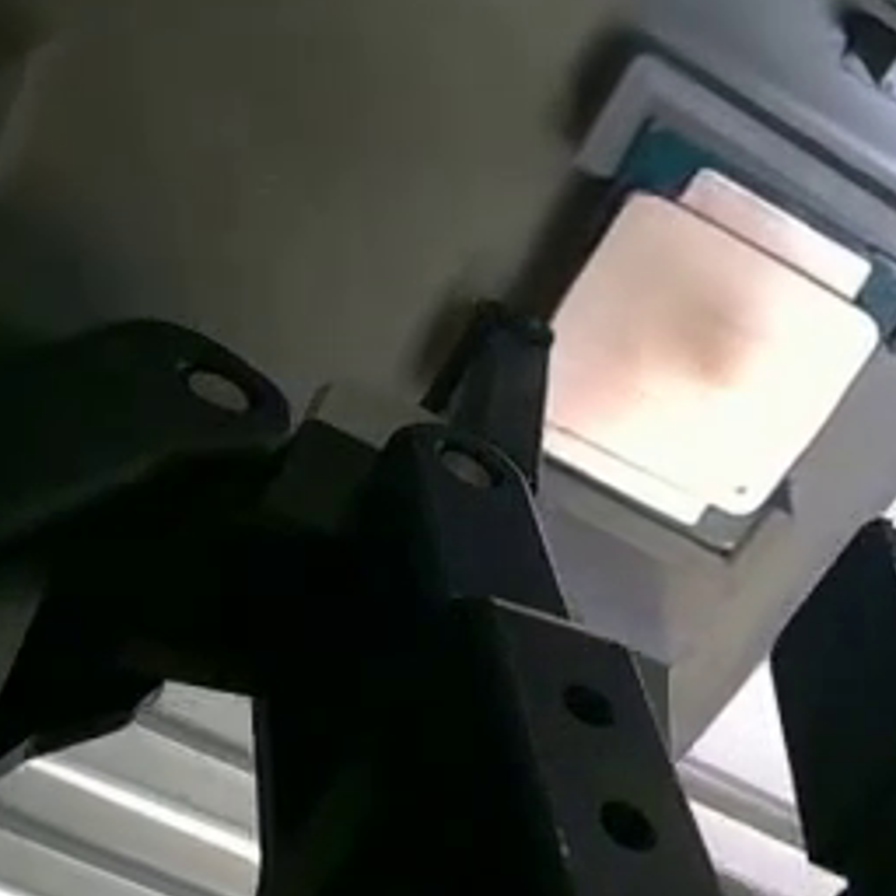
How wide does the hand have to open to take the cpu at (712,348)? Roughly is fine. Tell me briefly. Around 42 millimeters across.
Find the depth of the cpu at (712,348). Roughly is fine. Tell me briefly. It's roughly 196 millimeters from the lens.
